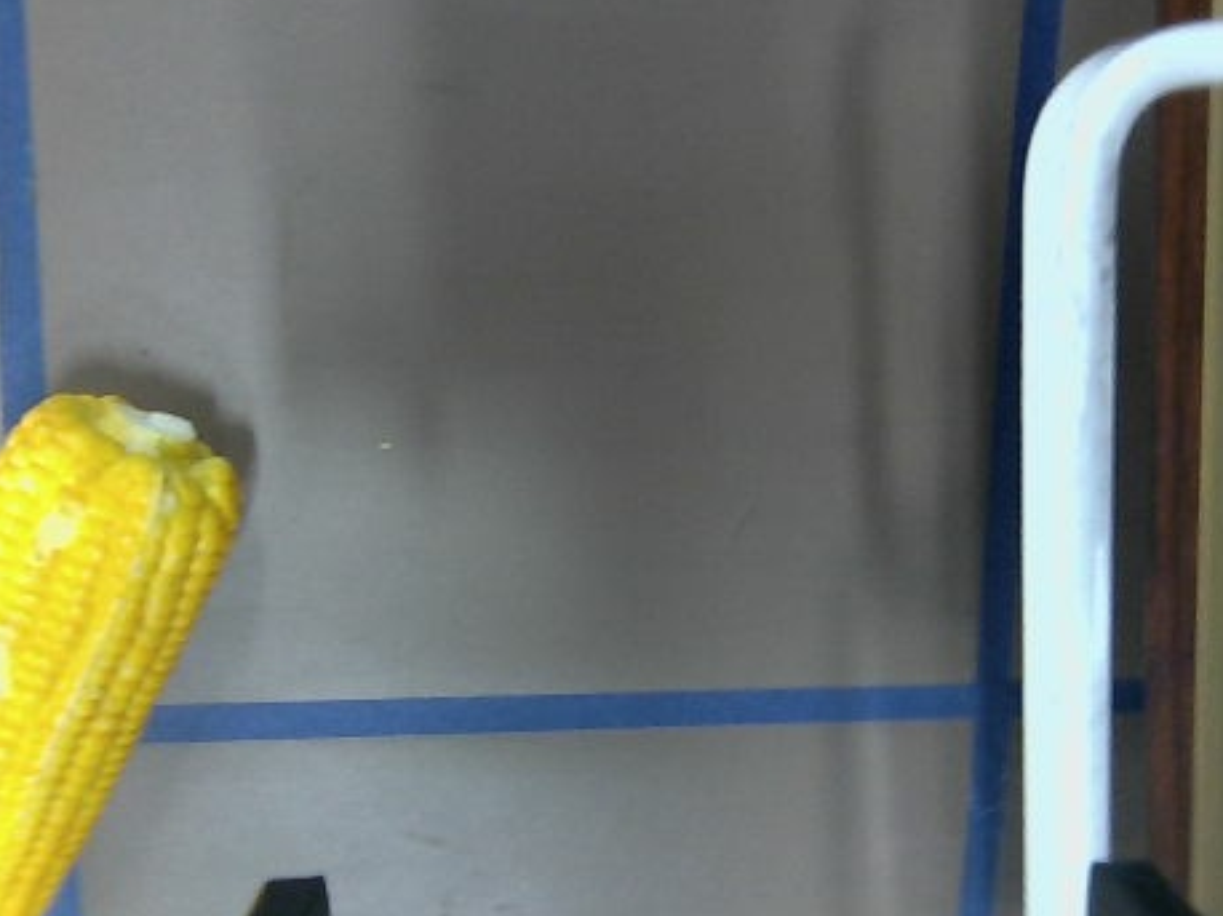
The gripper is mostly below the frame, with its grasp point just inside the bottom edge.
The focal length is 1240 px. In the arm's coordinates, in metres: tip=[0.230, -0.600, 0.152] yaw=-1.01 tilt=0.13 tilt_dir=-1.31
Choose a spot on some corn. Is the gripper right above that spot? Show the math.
Corn: at (100, 522)
Spot straight below the gripper: (579, 591)
Offset right in the picture ≈ -0.100 m
Offset up in the picture ≈ 0.032 m
Picture right, in the arm's axes = (cos(yaw), sin(yaw)) = (cos(-1.01), sin(-1.01)) = (0.532, -0.847)
Picture up, in the arm's axes = (-sin(yaw), cos(yaw)) = (0.847, 0.532)
Move = offset right × picture right + offset up × picture up = -0.100 × (0.532, -0.847) + 0.032 × (0.847, 0.532) = (-0.026, 0.102) m
Target = tip + move = (0.230, -0.600) + (-0.026, 0.102) = (0.204, -0.498) m
Distance to move = √((-0.026)² + 0.102²) = 0.105 m
Lined up (within 0.02 m)? 0.105 ≥ 0.02, so no
